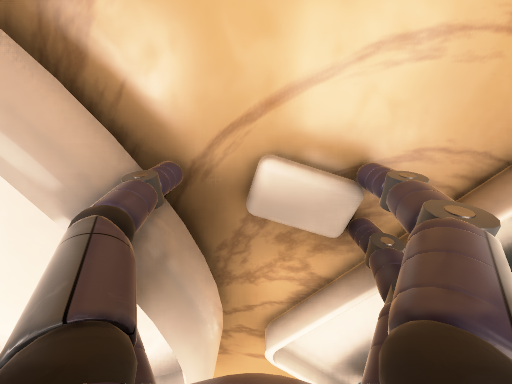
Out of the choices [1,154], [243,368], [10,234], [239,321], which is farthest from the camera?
[243,368]

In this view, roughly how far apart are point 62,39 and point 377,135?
0.21 m

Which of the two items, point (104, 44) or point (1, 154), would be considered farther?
point (104, 44)

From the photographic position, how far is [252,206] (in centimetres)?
14.1

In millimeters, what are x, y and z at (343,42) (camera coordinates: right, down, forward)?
(50, -85, 116)

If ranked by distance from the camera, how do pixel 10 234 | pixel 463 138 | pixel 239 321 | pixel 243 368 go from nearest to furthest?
pixel 463 138 → pixel 10 234 → pixel 239 321 → pixel 243 368

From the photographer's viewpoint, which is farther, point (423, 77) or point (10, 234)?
point (10, 234)

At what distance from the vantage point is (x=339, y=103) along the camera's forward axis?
13.0cm

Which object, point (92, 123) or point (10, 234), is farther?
point (10, 234)

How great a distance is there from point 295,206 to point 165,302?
0.327 ft

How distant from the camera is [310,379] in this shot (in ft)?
0.72

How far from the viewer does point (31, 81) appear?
10.4cm

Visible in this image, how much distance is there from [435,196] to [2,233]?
0.30 m

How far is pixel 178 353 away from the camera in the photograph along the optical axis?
134 mm

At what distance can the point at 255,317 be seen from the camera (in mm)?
225

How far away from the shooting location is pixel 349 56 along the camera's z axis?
119mm

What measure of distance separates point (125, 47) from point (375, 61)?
14.9 centimetres

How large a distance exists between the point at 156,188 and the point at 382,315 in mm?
132

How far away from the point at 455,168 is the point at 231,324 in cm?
25.3

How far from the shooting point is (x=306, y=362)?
23.3 centimetres

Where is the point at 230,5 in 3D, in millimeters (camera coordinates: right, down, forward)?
(-14, -102, 112)

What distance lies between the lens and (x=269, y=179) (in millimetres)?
131

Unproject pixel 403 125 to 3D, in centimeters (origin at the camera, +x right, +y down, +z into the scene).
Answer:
(9.6, -4.3, 13.3)
